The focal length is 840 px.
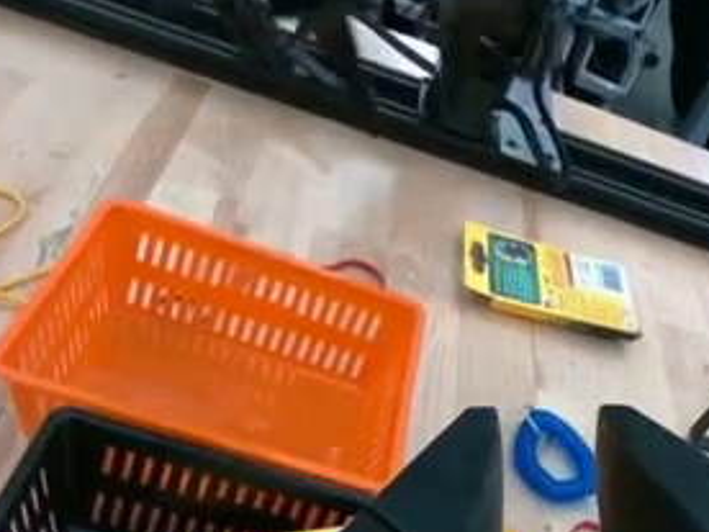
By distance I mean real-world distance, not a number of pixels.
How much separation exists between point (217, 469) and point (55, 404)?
62mm

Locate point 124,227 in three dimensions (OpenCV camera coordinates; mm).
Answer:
(-101, -17, 388)

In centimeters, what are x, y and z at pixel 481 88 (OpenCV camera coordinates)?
(9.2, -12.6, 58.8)

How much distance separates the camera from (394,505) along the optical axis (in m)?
0.07

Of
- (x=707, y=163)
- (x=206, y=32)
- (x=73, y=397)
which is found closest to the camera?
(x=73, y=397)

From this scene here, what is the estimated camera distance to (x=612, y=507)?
90mm

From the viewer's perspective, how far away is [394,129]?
2.030 feet

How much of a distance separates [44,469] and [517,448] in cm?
22.8

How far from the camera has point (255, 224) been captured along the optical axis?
0.50 m

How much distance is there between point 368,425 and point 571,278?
20.8cm

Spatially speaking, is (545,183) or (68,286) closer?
(68,286)

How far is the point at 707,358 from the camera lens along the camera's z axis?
53.2 centimetres

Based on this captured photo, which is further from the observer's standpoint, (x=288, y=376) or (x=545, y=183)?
(x=545, y=183)

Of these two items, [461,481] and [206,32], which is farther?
[206,32]

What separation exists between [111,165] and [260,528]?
0.27m

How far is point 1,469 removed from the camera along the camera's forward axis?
13.37 inches

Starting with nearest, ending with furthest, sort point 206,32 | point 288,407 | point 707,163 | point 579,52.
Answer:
point 288,407
point 206,32
point 707,163
point 579,52

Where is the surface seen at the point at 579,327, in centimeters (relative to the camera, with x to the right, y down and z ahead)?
(14.3, 3.9, 51.3)

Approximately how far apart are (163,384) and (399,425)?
117mm

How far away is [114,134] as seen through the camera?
524 millimetres

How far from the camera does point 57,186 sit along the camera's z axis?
0.47 meters

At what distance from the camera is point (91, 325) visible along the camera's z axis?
1.271 ft

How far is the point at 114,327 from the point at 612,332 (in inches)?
11.64
